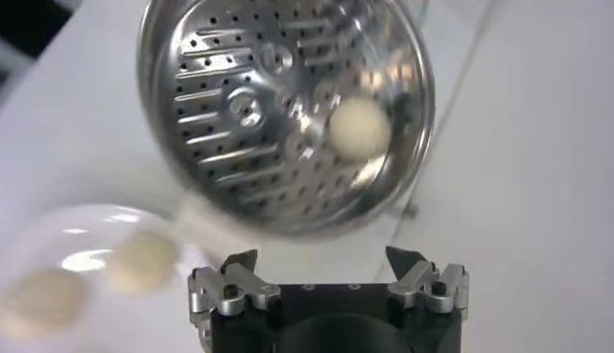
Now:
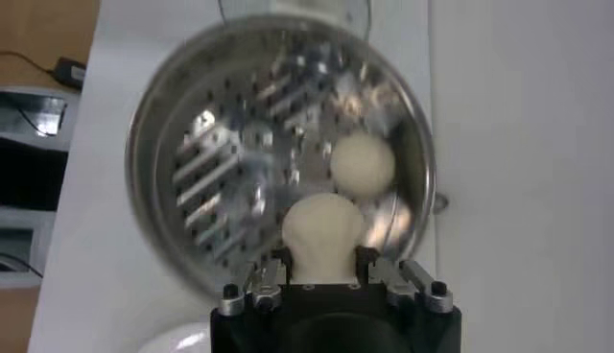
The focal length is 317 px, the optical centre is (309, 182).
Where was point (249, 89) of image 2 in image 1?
[290, 13]
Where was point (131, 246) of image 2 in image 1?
[108, 114]
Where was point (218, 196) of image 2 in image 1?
[217, 91]
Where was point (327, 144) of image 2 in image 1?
[337, 96]
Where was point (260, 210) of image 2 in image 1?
[250, 124]
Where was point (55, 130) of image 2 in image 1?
out of view
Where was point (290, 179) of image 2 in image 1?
[291, 110]
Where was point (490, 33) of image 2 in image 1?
[514, 90]
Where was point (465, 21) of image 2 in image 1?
[498, 69]
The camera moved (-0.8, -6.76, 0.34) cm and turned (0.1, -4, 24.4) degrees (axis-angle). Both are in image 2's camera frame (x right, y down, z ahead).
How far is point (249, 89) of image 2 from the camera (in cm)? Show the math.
Same point in image 1: (290, 13)
Lens distortion: small
Corrected for the turn = (290, 13) rotated by (-0.1, 4, -24.4) degrees = (244, 33)
Disparity in y = 33 - 89 = -56 px
Pixels from centre = 33 - 182 = -149 px
Depth = (focal length * move down - pixels from centre * move ahead) / disparity = (317 * (-6.76) - (-149) * 0.34) / (-56) = (-2142.92 - (-50.66)) / (-56) = -2092.26 / (-56) = 37.4 cm
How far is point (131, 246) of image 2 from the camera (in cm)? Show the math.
Same point in image 1: (108, 114)
Lens distortion: small
Corrected for the turn = (108, 114) rotated by (-0.1, 4, -24.4) degrees = (128, 198)
Disparity in y = 198 - 246 = -48 px
Pixels from centre = 198 - 182 = 16 px
Depth = (focal length * move down - pixels from centre * move ahead) / disparity = (317 * (-6.76) - 16 * 0.34) / (-48) = (-2142.92 - 5.44) / (-48) = -2148.36 / (-48) = 44.8 cm
